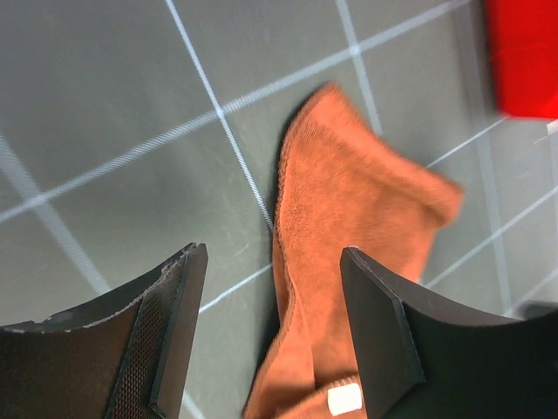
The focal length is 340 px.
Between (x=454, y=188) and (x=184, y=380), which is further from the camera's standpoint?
(x=454, y=188)

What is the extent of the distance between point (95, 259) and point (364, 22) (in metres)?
0.232

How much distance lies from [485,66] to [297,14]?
0.594 feet

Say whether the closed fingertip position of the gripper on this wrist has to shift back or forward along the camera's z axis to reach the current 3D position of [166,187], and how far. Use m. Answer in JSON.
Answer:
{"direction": "forward", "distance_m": 0.056}

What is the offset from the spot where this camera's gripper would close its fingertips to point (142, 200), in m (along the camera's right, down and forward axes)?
(-0.078, -0.025, 0.052)

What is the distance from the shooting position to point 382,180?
24.5cm

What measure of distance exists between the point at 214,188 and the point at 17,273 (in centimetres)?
11.7

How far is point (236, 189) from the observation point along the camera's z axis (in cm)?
22.4

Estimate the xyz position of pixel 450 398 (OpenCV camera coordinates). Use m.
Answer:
(0.032, 0.035, 0.064)

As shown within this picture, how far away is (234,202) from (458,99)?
0.210m

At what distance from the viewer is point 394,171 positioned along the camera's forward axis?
0.791 ft

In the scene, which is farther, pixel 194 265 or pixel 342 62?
pixel 342 62

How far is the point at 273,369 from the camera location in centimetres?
25.5

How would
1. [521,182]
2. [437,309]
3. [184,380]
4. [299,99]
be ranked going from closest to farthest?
[437,309], [184,380], [299,99], [521,182]

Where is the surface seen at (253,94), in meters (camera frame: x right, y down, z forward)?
(-0.017, -0.073, 0.214)

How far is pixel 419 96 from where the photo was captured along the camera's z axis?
0.268 meters

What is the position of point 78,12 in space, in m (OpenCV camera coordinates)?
(-0.101, -0.099, 0.170)

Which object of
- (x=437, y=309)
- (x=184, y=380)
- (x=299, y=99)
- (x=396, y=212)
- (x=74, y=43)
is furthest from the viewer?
(x=396, y=212)

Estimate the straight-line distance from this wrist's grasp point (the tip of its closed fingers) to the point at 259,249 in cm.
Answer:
9.1

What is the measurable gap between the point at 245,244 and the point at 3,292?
137mm

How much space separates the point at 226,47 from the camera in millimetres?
202

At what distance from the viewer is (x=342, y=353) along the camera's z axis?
28.3 cm

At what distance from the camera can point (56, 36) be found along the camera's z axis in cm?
16.8

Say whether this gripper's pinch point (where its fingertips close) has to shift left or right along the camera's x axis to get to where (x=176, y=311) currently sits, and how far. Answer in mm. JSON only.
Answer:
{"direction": "left", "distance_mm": 30}

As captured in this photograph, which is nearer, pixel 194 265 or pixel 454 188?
pixel 194 265

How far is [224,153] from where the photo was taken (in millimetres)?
215

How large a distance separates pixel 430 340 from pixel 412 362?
0.012 meters
